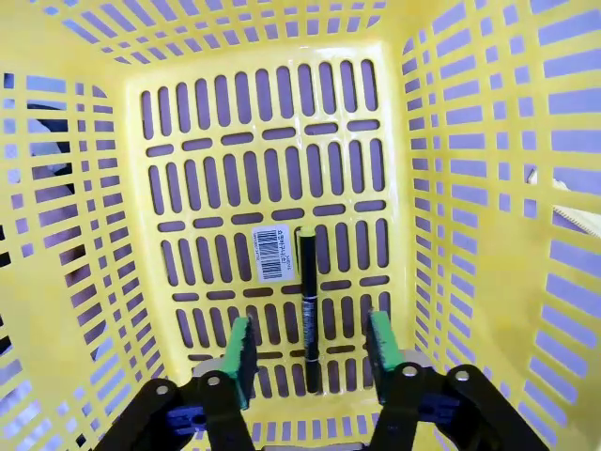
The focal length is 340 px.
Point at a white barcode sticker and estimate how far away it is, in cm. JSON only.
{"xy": [273, 255], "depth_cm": 22.9}
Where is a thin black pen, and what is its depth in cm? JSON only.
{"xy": [309, 301], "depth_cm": 22.2}
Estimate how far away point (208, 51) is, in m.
0.189
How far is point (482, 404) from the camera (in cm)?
7.8
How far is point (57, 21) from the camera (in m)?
0.109
